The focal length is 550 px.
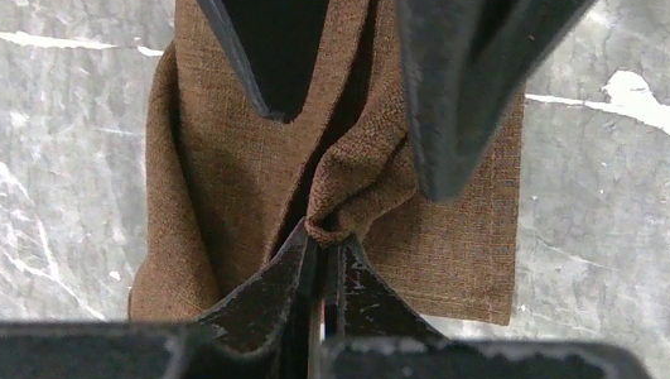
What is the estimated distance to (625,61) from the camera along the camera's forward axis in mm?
166

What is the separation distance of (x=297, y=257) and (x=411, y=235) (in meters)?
0.089

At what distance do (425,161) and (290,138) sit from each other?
0.102 metres

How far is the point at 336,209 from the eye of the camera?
0.150 meters

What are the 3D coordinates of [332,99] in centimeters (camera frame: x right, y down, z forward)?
(-0.1, -3.1, 18.6)

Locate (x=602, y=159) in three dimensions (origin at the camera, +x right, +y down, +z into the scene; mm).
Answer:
(87, -10, 173)

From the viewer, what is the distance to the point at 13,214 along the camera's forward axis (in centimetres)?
26.7

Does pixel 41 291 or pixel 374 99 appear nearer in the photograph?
pixel 374 99

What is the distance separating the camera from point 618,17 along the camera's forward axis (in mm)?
165

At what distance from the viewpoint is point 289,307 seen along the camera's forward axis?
0.285ft

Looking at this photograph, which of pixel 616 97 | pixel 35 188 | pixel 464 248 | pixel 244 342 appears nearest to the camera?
pixel 244 342

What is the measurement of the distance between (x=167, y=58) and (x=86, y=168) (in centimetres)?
7.5

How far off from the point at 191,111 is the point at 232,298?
12.3 centimetres

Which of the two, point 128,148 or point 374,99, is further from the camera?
point 128,148

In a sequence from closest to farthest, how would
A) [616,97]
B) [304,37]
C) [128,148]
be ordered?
1. [304,37]
2. [616,97]
3. [128,148]

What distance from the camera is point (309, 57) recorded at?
0.138m

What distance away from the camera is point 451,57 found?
78 millimetres

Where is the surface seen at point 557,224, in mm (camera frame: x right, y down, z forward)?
(75, 12, 181)

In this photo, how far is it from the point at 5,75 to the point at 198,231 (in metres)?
0.136

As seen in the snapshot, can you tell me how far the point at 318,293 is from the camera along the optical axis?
9.5 centimetres

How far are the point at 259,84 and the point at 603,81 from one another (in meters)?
0.112

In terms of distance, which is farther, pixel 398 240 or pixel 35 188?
pixel 35 188

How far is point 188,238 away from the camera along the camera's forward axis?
0.648 feet
